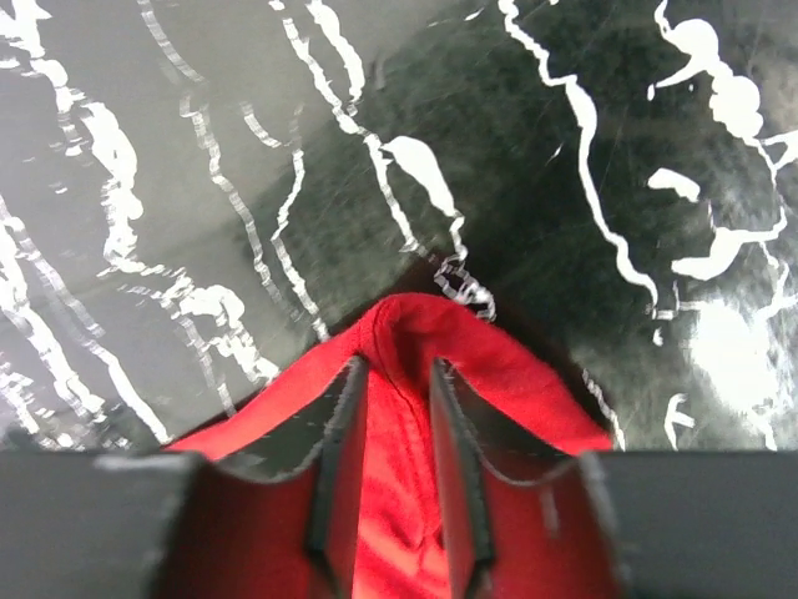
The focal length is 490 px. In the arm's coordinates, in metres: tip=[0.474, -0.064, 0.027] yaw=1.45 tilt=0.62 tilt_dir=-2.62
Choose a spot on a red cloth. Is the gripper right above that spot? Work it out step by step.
Red cloth: at (408, 330)
Going straight down, the gripper lands at: (404, 361)
Error right in the image ≈ 0.001 m
Error up in the image ≈ 0.010 m
Image right, in the arm's axes = (cos(yaw), sin(yaw)) = (cos(1.45), sin(1.45)) = (0.121, 0.993)
Image up, in the arm's axes = (-sin(yaw), cos(yaw)) = (-0.993, 0.121)
Move = error right × image right + error up × image up = 0.001 × (0.121, 0.993) + 0.010 × (-0.993, 0.121) = (-0.010, 0.002) m
Goal = tip + move = (0.474, -0.064) + (-0.010, 0.002) = (0.464, -0.062) m
Length of the move = √((-0.010)² + 0.002²) = 0.010 m
Lined up (within 0.02 m)? 0.010 < 0.02, so yes
